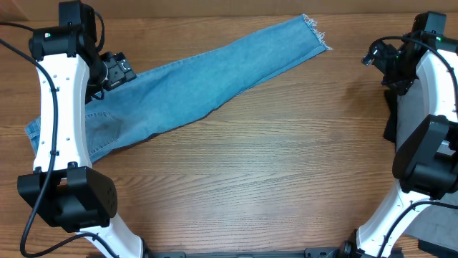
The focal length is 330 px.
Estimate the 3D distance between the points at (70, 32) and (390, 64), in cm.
68.6
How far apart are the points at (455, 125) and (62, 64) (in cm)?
60.2
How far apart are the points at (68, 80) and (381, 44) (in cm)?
72.0
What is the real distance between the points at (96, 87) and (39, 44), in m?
0.178
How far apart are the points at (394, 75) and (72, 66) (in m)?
0.697
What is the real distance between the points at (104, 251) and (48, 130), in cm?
26.4
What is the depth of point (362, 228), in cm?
68.7
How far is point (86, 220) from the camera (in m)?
0.487
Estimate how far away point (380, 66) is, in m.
0.798
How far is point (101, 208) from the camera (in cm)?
47.0
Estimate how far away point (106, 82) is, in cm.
67.2
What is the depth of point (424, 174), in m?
0.525
